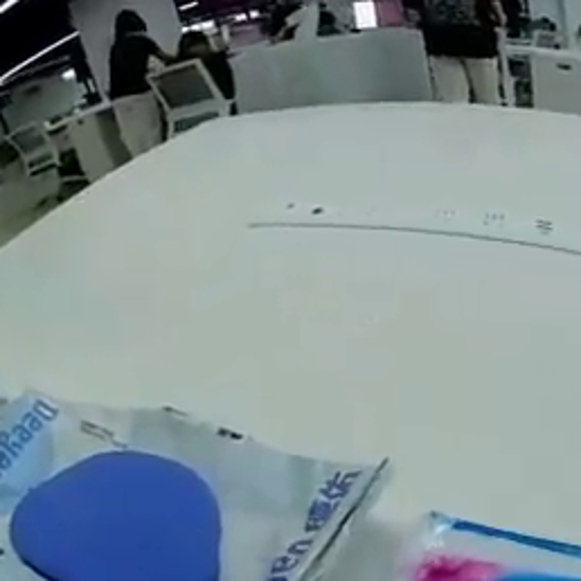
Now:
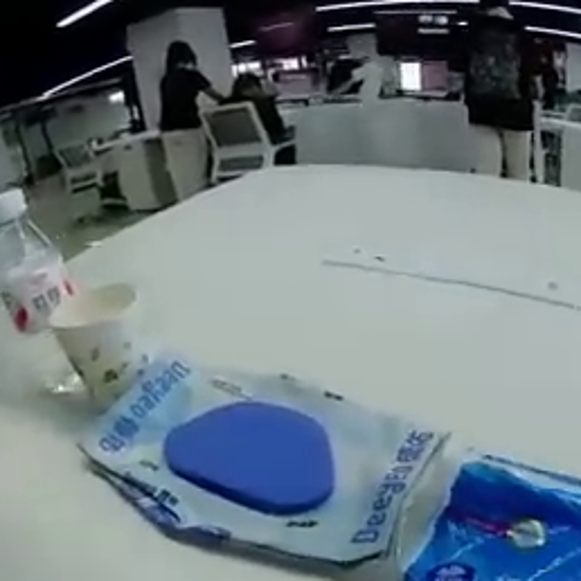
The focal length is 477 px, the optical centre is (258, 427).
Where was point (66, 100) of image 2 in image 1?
[20, 83]
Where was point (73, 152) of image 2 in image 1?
[25, 136]
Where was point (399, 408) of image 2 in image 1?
[328, 439]
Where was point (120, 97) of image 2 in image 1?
[71, 74]
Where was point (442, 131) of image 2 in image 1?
[397, 62]
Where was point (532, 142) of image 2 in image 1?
[499, 70]
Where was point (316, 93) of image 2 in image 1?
[263, 41]
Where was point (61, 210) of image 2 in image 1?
[24, 195]
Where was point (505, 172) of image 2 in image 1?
[473, 100]
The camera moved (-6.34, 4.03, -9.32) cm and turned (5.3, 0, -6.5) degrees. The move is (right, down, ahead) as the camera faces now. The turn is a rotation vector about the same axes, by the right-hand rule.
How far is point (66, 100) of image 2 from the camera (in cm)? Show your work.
Same point in image 1: (20, 83)
Lens distortion: too large to triangulate
Depth by eye: about 398.5 cm
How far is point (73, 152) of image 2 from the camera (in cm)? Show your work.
Same point in image 1: (25, 136)
Lens distortion: too large to triangulate
Depth by eye: about 399.5 cm
